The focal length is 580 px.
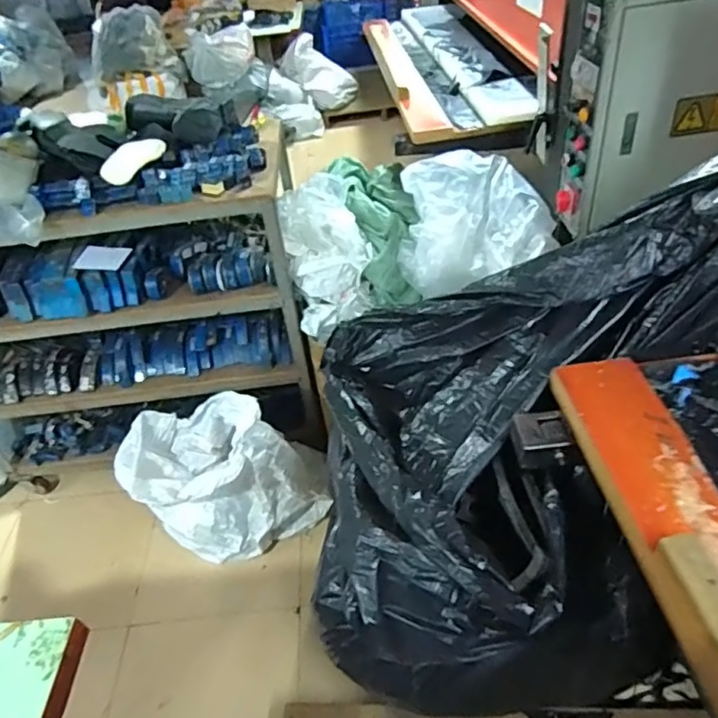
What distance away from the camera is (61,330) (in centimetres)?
165.1

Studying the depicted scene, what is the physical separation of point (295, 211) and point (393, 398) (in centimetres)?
79.8

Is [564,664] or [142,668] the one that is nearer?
[564,664]

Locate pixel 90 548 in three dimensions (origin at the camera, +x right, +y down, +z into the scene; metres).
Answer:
(-0.840, 0.594, 1.828)

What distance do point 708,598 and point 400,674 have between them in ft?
2.662

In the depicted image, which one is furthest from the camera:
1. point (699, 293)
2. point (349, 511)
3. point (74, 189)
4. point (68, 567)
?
point (68, 567)

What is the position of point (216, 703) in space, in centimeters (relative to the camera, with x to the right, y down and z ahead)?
(-35.5, 85.9, 145.8)

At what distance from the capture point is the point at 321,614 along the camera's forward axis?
124.6 cm

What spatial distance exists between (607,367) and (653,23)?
0.690m

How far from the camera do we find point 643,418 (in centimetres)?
74.4

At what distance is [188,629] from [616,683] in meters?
1.126

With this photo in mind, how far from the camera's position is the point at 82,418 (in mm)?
1993

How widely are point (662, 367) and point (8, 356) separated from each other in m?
1.862

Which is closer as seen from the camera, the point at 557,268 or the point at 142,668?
the point at 557,268

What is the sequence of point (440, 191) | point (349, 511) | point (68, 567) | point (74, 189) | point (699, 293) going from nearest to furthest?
point (699, 293), point (349, 511), point (74, 189), point (440, 191), point (68, 567)

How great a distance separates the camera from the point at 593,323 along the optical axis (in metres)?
0.883

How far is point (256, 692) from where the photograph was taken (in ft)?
4.788

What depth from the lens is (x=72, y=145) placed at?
4.734 ft

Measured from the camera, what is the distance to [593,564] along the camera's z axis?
1005 millimetres

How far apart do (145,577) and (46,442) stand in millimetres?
589

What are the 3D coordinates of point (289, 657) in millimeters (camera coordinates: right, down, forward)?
(-179, 772, 1512)

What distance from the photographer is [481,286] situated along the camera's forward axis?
37.41 inches

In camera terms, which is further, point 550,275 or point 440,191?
point 440,191
